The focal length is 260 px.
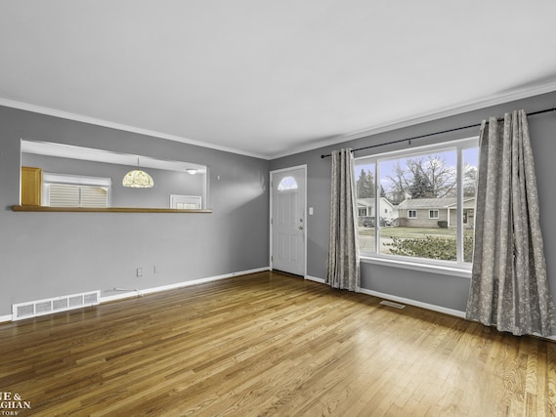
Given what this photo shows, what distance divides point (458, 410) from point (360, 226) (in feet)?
9.06

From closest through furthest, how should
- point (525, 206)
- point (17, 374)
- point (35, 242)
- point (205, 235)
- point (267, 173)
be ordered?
point (17, 374)
point (525, 206)
point (35, 242)
point (205, 235)
point (267, 173)

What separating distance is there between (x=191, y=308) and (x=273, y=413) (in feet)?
6.94

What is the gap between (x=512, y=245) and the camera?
264cm

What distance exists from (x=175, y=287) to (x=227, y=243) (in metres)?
1.18

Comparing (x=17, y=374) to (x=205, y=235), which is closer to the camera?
(x=17, y=374)

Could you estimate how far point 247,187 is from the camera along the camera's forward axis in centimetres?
533

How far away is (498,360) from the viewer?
2.17 metres

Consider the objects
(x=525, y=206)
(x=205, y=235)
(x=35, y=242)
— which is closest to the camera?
(x=525, y=206)

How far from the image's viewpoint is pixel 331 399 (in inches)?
68.1

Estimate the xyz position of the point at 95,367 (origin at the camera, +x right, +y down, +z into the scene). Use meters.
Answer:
(-1.46, 1.27, 2.10)

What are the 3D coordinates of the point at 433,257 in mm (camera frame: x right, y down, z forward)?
(2074, 652, 3435)

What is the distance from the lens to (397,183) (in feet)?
12.5

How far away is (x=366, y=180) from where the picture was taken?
415 centimetres

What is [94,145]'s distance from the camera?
3573mm

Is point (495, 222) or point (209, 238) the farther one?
point (209, 238)

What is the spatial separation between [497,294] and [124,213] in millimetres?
4804

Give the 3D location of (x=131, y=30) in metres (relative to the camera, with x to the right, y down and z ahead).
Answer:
(-1.02, -1.24, 1.84)

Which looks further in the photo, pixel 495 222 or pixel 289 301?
pixel 289 301

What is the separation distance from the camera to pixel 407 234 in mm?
3675

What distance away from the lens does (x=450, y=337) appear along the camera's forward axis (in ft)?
8.46

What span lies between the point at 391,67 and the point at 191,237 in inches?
149

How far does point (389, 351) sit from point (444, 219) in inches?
74.7
